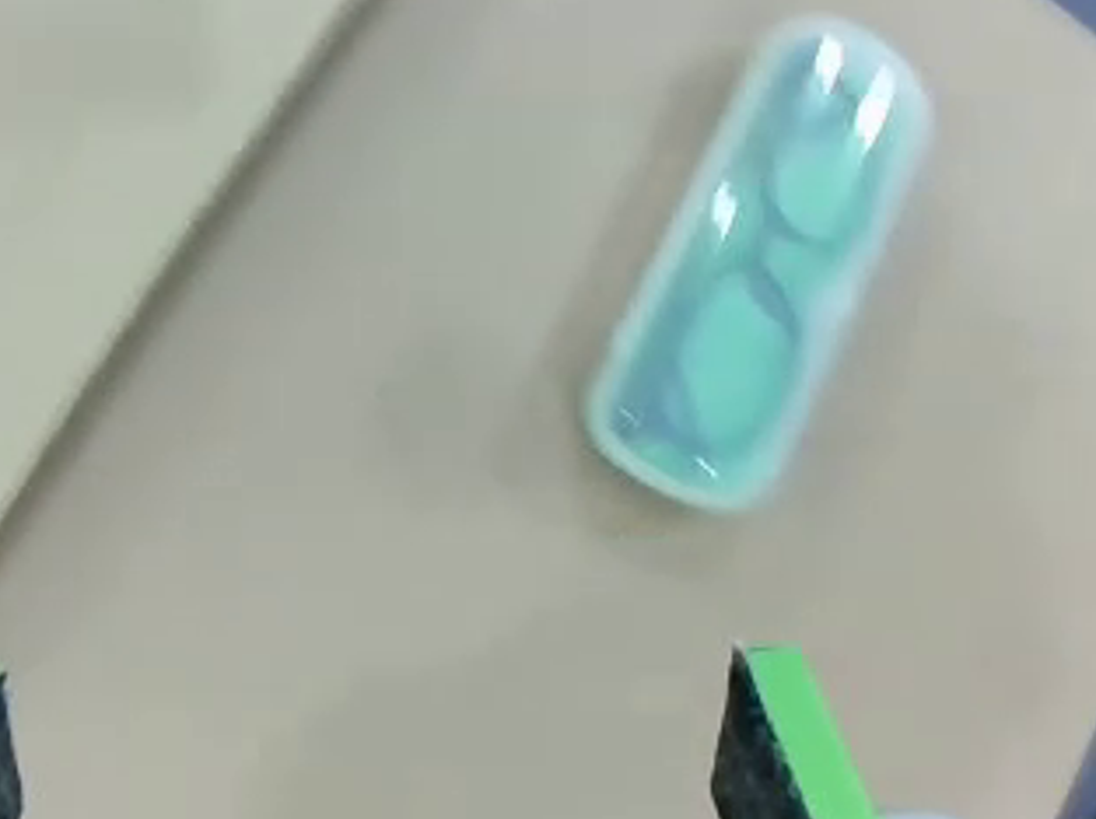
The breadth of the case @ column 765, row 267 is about 6 centimetres.
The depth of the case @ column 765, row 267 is 38 centimetres.
